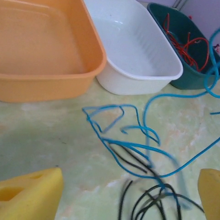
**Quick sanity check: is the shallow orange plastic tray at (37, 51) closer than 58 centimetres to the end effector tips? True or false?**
True.

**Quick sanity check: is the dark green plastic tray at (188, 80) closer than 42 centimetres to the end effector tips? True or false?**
True.

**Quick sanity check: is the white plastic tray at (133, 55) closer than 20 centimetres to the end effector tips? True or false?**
False.

